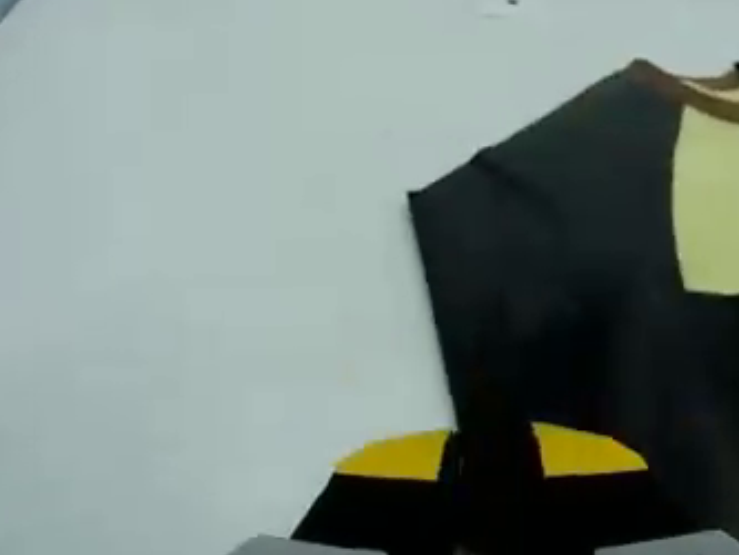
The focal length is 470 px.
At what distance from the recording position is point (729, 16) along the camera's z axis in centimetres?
32.7

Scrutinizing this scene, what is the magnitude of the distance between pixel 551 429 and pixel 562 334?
49 mm

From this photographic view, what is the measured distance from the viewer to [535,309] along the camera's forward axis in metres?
0.15

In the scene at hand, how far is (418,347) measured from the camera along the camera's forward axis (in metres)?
0.15

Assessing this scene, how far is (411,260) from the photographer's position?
0.543 ft

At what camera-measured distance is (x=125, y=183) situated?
0.629 ft

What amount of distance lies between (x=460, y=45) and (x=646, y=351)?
205 millimetres

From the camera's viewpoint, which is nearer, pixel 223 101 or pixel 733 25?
pixel 223 101

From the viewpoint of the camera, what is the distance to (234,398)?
13.9cm

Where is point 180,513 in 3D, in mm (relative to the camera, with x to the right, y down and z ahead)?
(-59, 69, 118)

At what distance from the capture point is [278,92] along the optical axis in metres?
0.23

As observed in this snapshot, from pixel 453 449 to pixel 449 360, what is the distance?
4.1cm

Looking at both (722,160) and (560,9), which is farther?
(560,9)

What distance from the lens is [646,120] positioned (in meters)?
0.20

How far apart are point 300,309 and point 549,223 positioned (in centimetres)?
9.6

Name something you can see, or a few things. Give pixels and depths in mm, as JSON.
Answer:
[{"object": "white table", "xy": [160, 196], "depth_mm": 186}, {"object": "desk", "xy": [205, 174], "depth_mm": 193}, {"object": "brown collar", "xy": [711, 85], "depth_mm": 226}]

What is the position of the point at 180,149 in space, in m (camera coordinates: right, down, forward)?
(-0.090, -0.055, 0.202)

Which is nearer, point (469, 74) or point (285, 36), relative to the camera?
point (469, 74)
